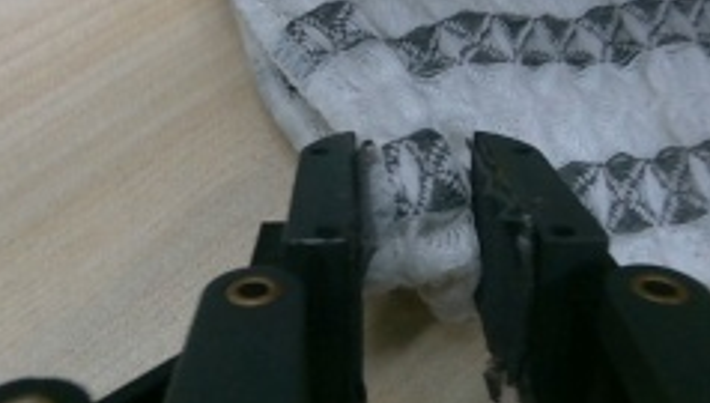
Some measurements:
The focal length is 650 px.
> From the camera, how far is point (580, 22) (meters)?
Roughly 0.121 meters.
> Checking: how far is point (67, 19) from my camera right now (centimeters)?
13.7 centimeters or so.
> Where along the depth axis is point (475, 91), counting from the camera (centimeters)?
Close to 11.2 centimeters.
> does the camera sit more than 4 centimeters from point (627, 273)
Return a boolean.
true
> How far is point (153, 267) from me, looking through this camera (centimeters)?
It's roughly 11.9 centimeters from the lens.
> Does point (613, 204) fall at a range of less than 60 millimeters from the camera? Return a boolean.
false
